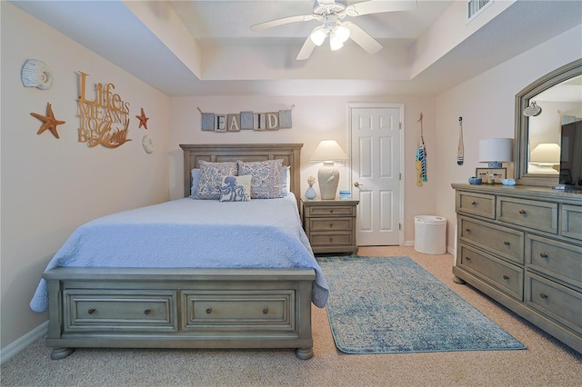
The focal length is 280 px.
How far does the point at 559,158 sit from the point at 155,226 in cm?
299

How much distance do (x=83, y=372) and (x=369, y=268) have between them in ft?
8.60

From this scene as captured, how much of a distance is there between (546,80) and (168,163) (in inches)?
169

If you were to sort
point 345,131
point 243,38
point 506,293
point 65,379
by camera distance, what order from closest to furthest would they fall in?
point 65,379, point 506,293, point 243,38, point 345,131

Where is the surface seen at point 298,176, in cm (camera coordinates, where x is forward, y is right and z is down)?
(395, 11, -24)

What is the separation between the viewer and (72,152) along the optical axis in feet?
7.32

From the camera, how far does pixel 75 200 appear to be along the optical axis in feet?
7.43

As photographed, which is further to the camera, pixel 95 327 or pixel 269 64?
pixel 269 64

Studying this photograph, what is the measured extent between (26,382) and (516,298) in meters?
3.10

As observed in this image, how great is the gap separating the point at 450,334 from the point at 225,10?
3132 millimetres

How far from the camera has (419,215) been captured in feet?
13.5

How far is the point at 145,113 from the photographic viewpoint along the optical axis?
336 cm

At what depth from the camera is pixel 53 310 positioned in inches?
64.8

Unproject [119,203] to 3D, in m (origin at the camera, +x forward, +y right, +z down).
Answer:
(2.84, -1.74, 0.10)

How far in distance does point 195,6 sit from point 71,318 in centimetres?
255

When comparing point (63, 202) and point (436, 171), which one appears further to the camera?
point (436, 171)

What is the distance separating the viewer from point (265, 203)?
2.75 metres

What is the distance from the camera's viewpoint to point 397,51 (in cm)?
329

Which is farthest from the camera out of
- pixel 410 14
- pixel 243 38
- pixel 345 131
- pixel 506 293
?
pixel 345 131

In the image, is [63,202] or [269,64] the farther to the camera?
[269,64]

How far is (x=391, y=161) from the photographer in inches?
161

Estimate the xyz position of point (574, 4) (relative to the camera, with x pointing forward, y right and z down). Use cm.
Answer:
(183, 186, -124)

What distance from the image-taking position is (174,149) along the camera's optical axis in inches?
159
